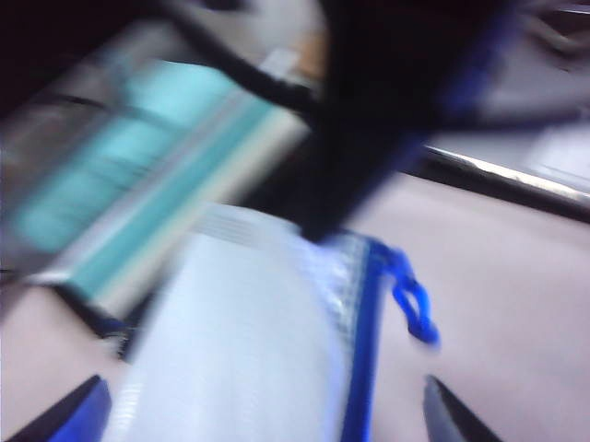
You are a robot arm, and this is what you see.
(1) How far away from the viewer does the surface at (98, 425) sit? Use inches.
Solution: 4 inches
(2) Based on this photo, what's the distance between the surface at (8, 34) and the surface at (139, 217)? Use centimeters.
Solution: 15 centimeters
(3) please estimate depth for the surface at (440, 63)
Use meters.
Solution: 0.10 meters
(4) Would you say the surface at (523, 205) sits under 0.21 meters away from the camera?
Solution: no
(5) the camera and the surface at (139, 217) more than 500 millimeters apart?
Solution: no
